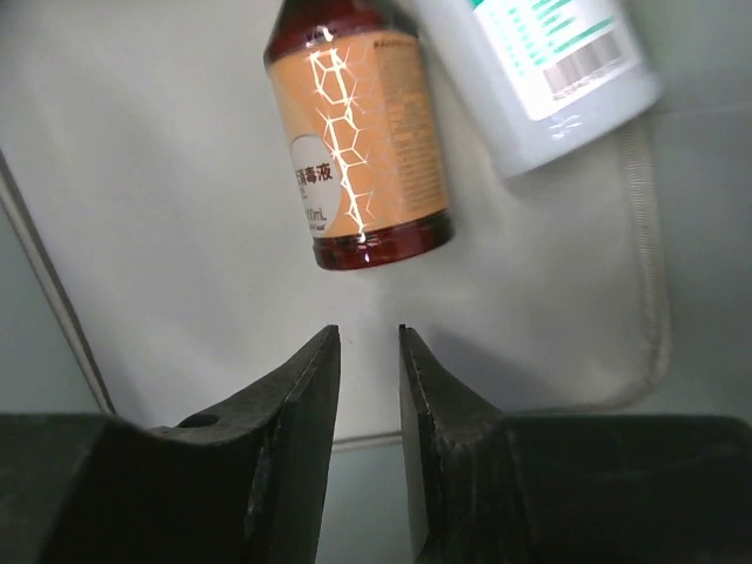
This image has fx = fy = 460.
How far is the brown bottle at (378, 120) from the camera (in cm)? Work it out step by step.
Physical span: about 4.0 cm
Edge pixels: (290, 143), (429, 108)
Span in the image = sqrt((429 - 290)^2 + (143 - 108)^2) = 143 px
Depth = focal length * physical span / span in the image = 460 * 4.0 / 143 = 12.9 cm
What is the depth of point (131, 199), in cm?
18.6
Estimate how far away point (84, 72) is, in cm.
17.5
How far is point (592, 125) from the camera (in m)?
0.111
